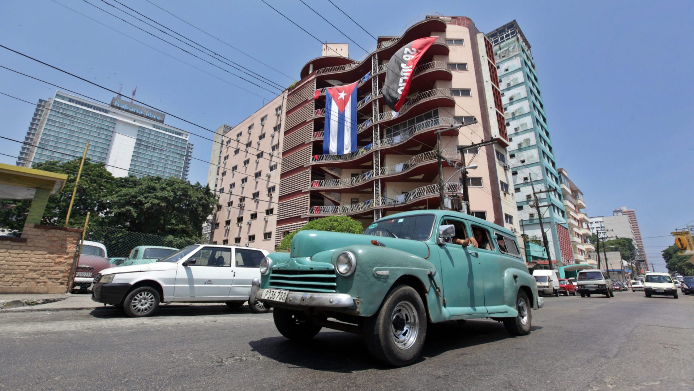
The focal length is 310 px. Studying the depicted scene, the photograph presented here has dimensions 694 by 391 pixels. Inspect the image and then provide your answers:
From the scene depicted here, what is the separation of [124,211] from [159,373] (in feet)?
115

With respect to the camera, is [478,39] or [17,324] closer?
[17,324]

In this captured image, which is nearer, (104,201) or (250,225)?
(104,201)

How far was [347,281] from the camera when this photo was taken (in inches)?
116

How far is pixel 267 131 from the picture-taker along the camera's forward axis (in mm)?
44812

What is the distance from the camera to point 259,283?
3.87m

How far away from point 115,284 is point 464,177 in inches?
656

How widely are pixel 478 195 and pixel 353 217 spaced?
1210 centimetres

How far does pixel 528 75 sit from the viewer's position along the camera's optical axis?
182ft

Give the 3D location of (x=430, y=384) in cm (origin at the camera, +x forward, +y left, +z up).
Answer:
(264, -71, -161)

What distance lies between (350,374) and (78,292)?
12.5m

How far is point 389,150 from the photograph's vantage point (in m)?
30.8

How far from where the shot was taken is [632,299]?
1848 centimetres

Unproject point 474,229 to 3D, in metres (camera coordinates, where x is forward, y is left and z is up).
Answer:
(5.20, -2.15, -0.57)

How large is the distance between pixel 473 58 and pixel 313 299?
1419 inches

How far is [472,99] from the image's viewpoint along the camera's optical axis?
99.2 feet

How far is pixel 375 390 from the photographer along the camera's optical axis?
2.42 metres

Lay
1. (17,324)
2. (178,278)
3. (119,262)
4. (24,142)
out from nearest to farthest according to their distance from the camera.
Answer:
(17,324) → (178,278) → (24,142) → (119,262)

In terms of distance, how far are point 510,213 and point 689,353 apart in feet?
93.4

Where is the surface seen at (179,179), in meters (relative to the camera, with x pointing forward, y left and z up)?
(37.59, 20.41, 1.96)

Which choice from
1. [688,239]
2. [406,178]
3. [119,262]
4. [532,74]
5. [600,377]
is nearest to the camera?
[600,377]

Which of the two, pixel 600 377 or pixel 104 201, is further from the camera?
pixel 104 201

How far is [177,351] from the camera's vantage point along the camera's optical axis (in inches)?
139
